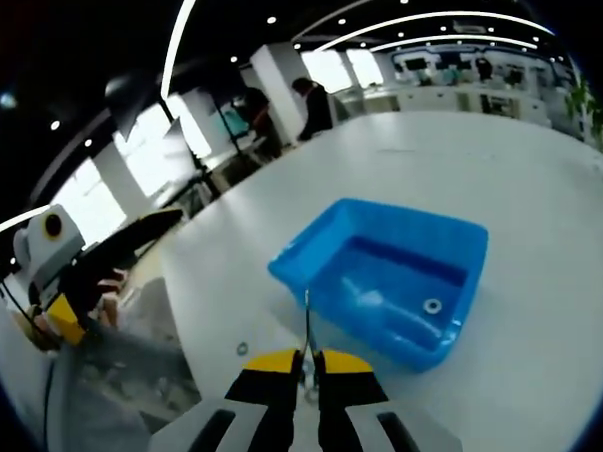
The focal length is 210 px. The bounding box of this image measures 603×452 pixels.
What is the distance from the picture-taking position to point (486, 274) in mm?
143

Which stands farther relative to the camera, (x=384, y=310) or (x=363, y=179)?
(x=363, y=179)

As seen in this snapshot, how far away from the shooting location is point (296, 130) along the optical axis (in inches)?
141.17

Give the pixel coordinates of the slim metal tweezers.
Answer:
(306,314)

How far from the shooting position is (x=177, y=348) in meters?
0.215

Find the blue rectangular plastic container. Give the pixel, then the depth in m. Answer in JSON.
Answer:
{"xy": [384, 274], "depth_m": 0.198}

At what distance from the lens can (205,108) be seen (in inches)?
65.68

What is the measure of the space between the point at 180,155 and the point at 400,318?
2.833 feet

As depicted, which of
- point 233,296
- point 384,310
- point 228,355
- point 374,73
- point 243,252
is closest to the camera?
point 384,310

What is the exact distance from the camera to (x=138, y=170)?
2769mm

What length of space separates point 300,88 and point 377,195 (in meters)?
1.744

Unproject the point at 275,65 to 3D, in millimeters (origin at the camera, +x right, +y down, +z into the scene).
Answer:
(-446, -2709, 2785)

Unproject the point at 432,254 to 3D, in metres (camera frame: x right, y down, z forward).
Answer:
(0.129, 0.025, 0.178)

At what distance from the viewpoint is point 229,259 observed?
0.347 meters

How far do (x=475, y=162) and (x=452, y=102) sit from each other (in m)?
2.133

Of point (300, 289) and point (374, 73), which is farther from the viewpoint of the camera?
point (374, 73)

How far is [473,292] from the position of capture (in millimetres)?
96

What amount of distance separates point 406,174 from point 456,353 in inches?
12.51

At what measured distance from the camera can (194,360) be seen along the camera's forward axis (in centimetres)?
19.4
